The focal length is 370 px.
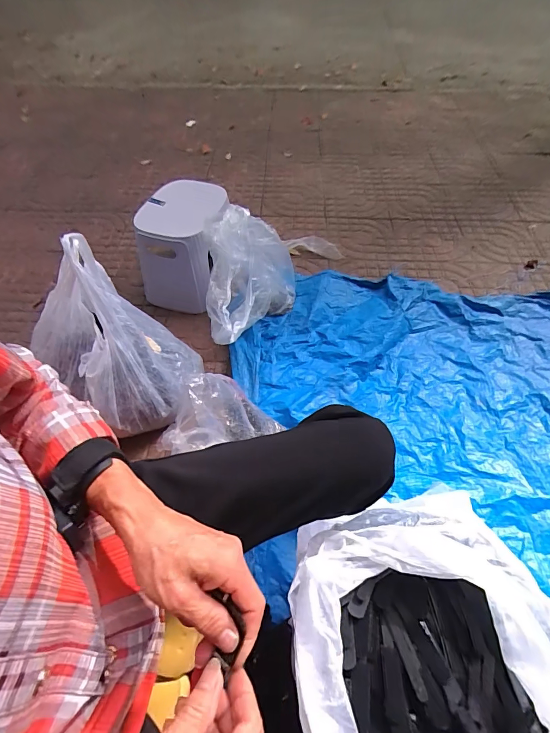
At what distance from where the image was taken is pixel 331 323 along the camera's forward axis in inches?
43.38

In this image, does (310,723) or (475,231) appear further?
(475,231)

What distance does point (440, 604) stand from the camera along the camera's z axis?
0.429 meters

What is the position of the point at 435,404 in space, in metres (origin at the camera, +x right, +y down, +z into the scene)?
(0.414, 0.097, 0.962)

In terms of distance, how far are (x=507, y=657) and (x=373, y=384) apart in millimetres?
680

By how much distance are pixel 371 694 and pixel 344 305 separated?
3.110 ft

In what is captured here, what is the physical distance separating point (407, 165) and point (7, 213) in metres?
1.655

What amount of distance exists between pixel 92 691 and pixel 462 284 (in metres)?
1.330

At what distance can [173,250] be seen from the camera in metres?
0.984

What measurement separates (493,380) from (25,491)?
1.087 metres

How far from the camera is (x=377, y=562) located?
17.02 inches

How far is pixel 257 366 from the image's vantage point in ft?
3.285

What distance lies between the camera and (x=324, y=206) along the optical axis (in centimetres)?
144.2

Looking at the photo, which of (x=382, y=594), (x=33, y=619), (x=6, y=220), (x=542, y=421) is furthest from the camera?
(x=6, y=220)

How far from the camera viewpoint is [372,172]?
1.592m

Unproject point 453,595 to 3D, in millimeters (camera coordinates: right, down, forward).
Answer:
(205, 262, 427)

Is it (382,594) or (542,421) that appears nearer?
(382,594)

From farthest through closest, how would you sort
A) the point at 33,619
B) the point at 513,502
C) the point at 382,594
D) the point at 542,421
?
1. the point at 542,421
2. the point at 513,502
3. the point at 382,594
4. the point at 33,619

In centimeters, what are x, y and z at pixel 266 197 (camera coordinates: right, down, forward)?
(-3.6, -67.7, 149.7)

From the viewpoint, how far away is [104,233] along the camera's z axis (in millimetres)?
1394

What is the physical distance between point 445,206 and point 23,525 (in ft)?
5.627

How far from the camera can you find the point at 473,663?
38.6 cm
